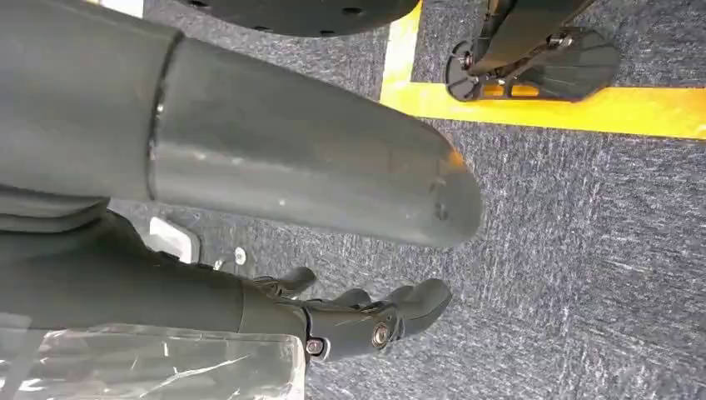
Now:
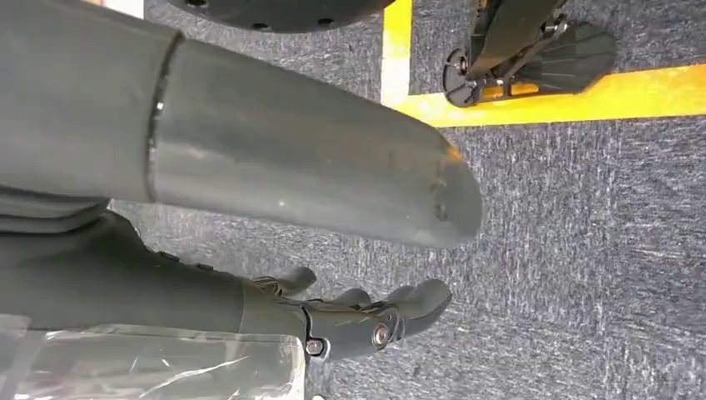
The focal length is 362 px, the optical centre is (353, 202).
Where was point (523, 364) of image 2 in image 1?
[488, 354]
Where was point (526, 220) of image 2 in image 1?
[509, 220]
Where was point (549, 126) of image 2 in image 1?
[544, 131]
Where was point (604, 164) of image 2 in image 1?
[590, 175]
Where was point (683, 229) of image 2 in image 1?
[654, 246]
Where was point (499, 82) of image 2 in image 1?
[501, 82]
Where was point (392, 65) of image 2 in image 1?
[397, 49]
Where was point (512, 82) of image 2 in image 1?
[514, 83]
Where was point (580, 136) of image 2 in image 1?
[572, 144]
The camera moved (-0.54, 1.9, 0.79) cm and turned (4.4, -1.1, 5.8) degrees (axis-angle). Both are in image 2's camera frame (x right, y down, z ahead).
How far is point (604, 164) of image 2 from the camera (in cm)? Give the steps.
Same point in image 1: (590, 175)
Lens distortion: small
Without the rotation = (590, 175) rotated by (-4.4, 1.1, -5.8) degrees = (596, 178)
Parallax in y = 178 − 164 = 14 px
Pixels from centre = 178 − 202 = -24 px
Depth = (focal length × move down − pixels from centre × move ahead) ÷ parallax = (362 × 1.9 − (-24) × 0.79) ÷ 14 = (687.8 − (-18.96)) ÷ 14 = 706.76 ÷ 14 = 50.5 cm
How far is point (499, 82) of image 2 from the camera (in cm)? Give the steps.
Same point in image 1: (501, 82)
Lens distortion: small
Without the rotation = (501, 82) rotated by (-4.4, 1.1, -5.8) degrees = (494, 97)
Parallax in y = 97 − 82 = 15 px
Pixels from centre = 97 − 202 = -105 px
Depth = (focal length × move down − pixels from centre × move ahead) ÷ parallax = (362 × 1.9 − (-105) × 0.79) ÷ 15 = (687.8 − (-82.95)) ÷ 15 = 770.75 ÷ 15 = 51.4 cm
